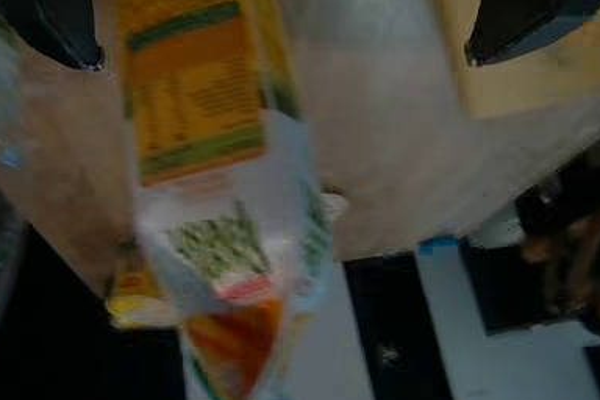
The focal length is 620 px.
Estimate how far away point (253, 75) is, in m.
0.250
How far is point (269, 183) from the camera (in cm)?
23.3
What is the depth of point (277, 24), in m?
0.289
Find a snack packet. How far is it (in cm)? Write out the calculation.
Location: (230, 224)
Endpoints: (135, 197), (309, 159)
Apparent span = sqrt((309 - 135)^2 + (197 - 159)^2) = 178 px
Physical span ≈ 7.2 cm
Distance from the camera = focal length * physical span / apparent span = 620 * 7.2 / 178 = 25.1 cm
